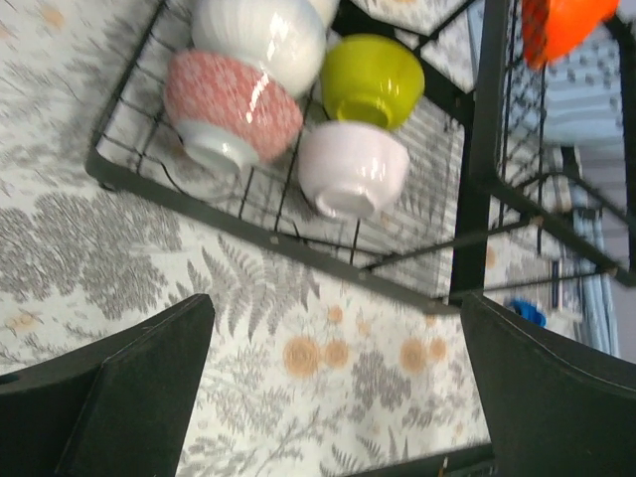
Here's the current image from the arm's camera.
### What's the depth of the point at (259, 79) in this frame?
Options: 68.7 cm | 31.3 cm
31.3 cm

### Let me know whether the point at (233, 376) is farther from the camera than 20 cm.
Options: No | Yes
Yes

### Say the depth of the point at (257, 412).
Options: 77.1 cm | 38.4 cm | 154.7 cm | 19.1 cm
38.4 cm

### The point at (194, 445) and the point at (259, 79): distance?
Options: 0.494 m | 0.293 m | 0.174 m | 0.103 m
0.293 m

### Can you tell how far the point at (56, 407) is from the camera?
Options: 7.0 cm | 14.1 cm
7.0 cm

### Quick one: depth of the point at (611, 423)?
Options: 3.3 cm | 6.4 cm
6.4 cm

